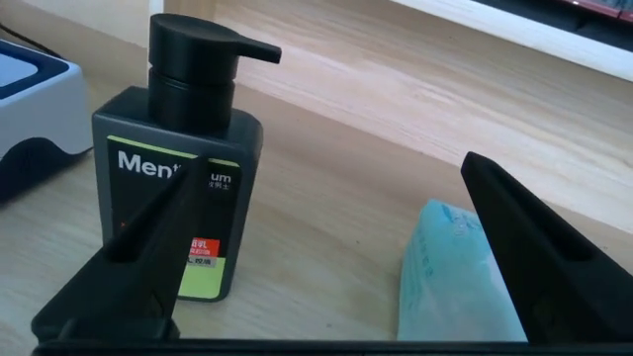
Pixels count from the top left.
Estimate depth: the point at (316, 36).
A. 0.616 metres
B. 0.170 metres
C. 0.261 metres
D. 0.401 metres
D
Is it the teal pack @ (455, 282) or the point at (134, 194) that's closer to the camera?
A. the teal pack @ (455, 282)
B. the point at (134, 194)
B
Find the depth of the point at (58, 237).
A. 0.314 metres
B. 0.195 metres
B
Let me know the depth of the point at (389, 125).
A. 0.242 metres
B. 0.427 metres
B
From where the camera sits, does the point at (349, 30) lie nearer than the bottle @ (223, 213)?
A. No
B. Yes
A
Distance between the teal pack @ (455, 282) and the bottle @ (223, 213) please
A. 0.074 metres
B. 0.122 metres
B
Report the point-to-point distance between the point at (316, 36) and the point at (389, 125).
A. 0.147 metres
B. 0.223 metres
C. 0.097 metres
A
What's the depth to the point at (33, 287)?
A. 0.108 metres
B. 0.173 metres
B
